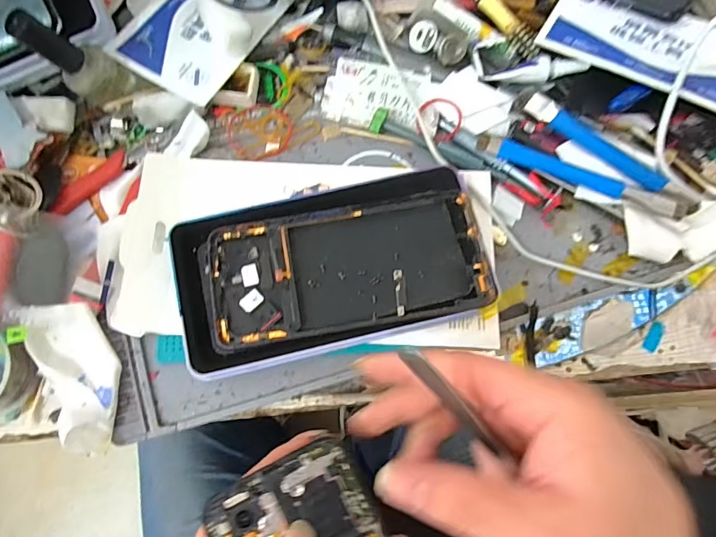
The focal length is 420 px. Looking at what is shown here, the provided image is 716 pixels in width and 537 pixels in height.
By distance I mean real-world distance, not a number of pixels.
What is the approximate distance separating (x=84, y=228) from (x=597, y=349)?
34.3cm

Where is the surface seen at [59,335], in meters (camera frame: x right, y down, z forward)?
(-0.183, 0.041, 0.241)

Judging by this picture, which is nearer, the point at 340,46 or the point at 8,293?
the point at 8,293

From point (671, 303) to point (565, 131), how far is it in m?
0.136

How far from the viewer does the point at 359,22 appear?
1.008 feet

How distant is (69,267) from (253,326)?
4.95 inches

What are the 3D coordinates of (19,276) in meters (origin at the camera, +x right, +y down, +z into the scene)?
(-0.209, 0.005, 0.243)

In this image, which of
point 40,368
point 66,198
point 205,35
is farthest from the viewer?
point 205,35

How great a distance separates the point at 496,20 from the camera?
0.313m

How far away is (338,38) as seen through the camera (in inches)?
11.85

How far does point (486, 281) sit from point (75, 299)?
0.821ft

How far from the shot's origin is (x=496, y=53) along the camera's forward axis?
31.1 centimetres

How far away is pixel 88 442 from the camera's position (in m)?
0.229

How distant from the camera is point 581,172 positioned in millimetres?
293

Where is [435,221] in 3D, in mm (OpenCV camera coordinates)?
(49, -30, 272)

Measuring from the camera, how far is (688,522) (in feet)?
0.509

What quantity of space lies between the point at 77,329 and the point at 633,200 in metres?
0.365

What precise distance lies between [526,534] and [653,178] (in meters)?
0.244

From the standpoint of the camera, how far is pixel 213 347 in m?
0.238

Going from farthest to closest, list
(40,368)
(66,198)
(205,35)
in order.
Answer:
(205,35) > (66,198) > (40,368)

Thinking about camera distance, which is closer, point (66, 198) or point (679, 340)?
point (66, 198)

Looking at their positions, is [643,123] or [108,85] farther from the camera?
[643,123]

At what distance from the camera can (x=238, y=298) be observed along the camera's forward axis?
250 mm
